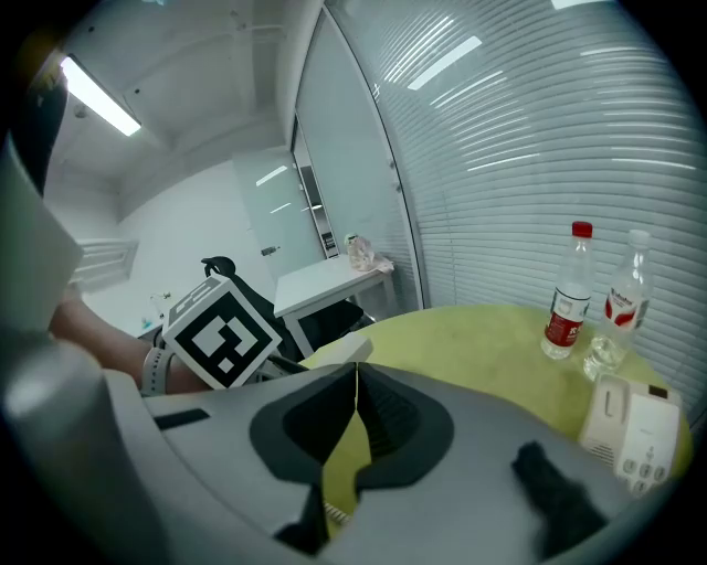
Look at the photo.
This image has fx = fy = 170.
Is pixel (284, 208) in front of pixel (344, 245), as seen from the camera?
no
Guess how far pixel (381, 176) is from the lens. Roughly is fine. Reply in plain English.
In this image, the depth of pixel (381, 176) is roughly 646 millimetres.
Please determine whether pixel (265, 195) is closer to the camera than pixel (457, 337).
no
